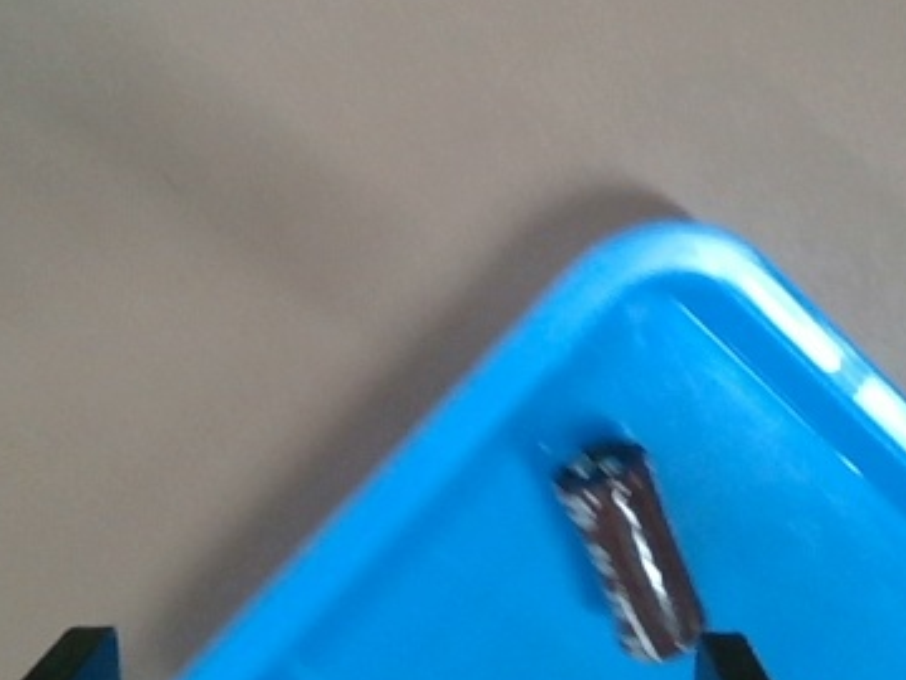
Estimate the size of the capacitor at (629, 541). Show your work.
True span ≈ 6.7 cm
Edge pixels: (588, 449), (679, 654)
Span in pixels = √((679 − 588)² + (654 − 449)²) = 224 px
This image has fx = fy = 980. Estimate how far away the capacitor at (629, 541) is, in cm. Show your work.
Depth = focal length × true span ÷ span in pixels = 980 × 6.7 ÷ 224 = 29.3 cm
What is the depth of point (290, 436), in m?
0.30
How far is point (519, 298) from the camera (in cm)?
29.3
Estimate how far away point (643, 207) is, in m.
0.29
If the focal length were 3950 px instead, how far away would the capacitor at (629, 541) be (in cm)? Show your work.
Depth = focal length × true span ÷ span in pixels = 3950 × 6.7 ÷ 224 = 118.1 cm
